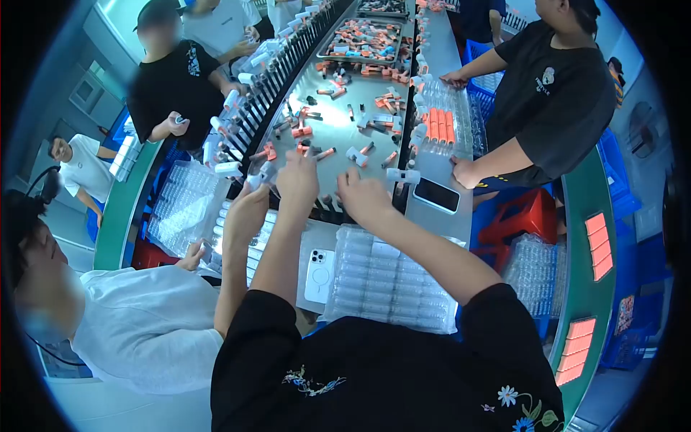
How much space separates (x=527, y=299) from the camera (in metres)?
0.694

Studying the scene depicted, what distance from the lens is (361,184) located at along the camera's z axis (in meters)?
0.396

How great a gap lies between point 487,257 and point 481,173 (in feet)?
2.810

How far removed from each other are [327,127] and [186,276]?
28.32 inches

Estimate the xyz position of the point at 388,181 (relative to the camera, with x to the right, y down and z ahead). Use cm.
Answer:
(9.4, -7.8, 45.4)

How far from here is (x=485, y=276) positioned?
28.9cm

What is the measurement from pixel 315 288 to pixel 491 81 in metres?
1.495

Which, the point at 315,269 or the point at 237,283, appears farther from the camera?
the point at 315,269

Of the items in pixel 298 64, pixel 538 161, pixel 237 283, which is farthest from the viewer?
pixel 298 64

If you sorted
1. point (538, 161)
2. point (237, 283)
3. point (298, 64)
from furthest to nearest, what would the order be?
point (298, 64) → point (538, 161) → point (237, 283)

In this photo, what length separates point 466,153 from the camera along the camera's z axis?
72.5 cm

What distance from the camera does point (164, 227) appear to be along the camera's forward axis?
64.1cm

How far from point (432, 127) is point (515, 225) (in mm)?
845

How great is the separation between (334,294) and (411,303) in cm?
21.8

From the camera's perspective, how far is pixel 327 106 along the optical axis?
0.851m

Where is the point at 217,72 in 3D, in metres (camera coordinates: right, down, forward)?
(-0.645, -0.747, 0.814)

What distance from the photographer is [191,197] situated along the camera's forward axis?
67.9 centimetres

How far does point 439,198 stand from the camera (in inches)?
47.14

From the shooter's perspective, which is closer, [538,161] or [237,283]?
[237,283]

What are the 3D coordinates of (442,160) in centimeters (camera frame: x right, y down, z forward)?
(35.6, -20.8, 72.3)

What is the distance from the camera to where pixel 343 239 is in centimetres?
63.6

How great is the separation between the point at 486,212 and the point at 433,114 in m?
1.153
